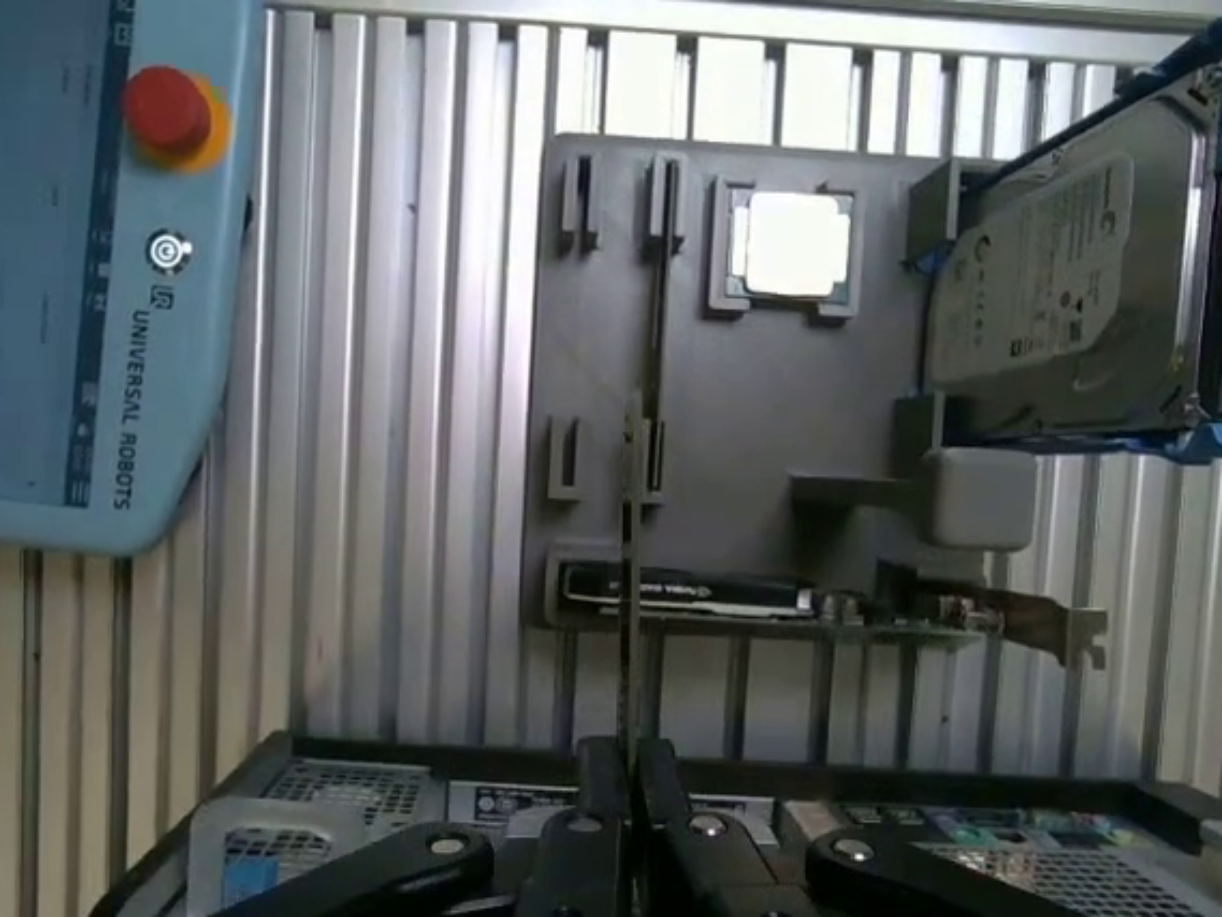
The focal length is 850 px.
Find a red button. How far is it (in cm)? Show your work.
Location: (164, 102)
Edges: (123, 110), (209, 110)
Size in the image = 209 - 123 = 86 px
Real size: about 3.0 cm
Depth = focal length * real size / size in the image = 850 * 3.0 / 86 = 29.7 cm
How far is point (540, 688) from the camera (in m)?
0.384
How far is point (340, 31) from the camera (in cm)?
36.6
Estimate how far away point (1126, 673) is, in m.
0.393
